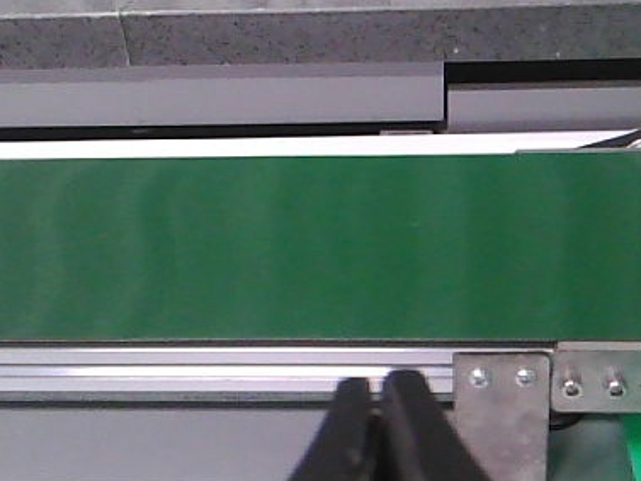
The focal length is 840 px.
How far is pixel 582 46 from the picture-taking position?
54.9cm

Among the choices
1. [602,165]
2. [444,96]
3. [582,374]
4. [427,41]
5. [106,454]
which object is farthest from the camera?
[444,96]

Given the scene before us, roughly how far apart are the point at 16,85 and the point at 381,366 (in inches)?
16.99

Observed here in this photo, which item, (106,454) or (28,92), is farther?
(28,92)

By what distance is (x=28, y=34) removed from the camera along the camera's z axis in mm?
587

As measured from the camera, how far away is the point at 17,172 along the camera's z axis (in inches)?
17.08

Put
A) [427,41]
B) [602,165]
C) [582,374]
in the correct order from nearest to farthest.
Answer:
[582,374]
[602,165]
[427,41]

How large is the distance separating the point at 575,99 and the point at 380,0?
0.514 feet

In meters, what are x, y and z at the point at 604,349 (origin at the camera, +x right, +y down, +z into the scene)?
(0.096, 0.037, 0.280)

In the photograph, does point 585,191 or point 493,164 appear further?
point 493,164

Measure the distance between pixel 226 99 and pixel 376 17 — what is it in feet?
0.422

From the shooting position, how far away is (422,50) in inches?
22.22

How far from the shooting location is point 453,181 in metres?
0.392

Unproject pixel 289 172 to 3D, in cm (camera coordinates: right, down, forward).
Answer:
(-1.5, -3.4, 41.2)

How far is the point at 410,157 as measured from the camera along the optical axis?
1.369 ft

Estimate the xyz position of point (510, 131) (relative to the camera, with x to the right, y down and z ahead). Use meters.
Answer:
(0.140, -0.080, 0.608)

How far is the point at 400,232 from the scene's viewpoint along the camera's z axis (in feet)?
1.171

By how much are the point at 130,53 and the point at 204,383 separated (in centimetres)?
34.5

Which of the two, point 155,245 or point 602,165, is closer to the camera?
point 155,245

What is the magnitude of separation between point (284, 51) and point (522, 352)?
34.9cm

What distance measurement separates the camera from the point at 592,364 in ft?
0.923

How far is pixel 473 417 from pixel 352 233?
0.097 m

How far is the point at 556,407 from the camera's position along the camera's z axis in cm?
29.2
